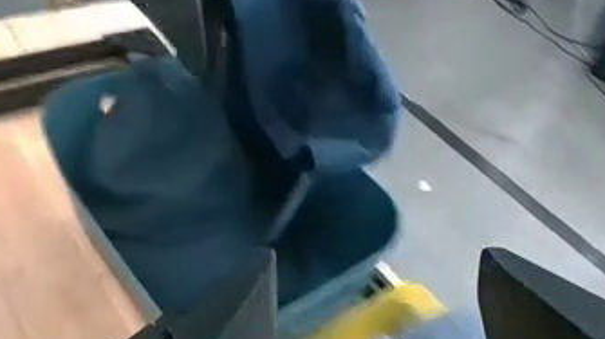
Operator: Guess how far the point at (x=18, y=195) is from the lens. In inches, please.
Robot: It's roughly 21.5 inches from the lens.
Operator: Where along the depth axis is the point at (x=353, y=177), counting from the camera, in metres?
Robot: Estimated at 0.471 metres.
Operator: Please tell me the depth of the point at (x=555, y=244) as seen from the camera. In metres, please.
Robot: 1.819 metres or so.
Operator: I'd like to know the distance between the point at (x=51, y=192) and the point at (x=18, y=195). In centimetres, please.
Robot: Just about 2.7 centimetres.
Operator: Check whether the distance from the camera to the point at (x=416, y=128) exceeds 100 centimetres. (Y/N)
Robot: Y
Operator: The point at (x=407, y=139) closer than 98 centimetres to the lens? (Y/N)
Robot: N
